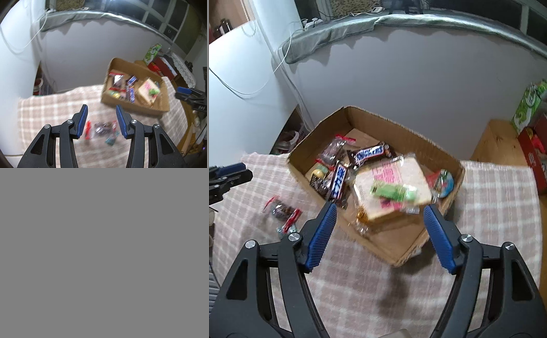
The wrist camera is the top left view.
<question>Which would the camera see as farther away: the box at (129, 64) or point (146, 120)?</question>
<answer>the box at (129, 64)</answer>
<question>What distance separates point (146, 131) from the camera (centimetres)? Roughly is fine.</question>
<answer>6 cm</answer>
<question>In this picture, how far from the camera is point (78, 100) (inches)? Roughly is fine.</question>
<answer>9 in</answer>
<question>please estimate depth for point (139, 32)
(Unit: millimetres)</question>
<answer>534 mm</answer>
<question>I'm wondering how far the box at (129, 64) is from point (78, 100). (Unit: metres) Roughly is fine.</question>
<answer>0.23 m</answer>
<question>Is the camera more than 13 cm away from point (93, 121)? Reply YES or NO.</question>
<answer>YES</answer>
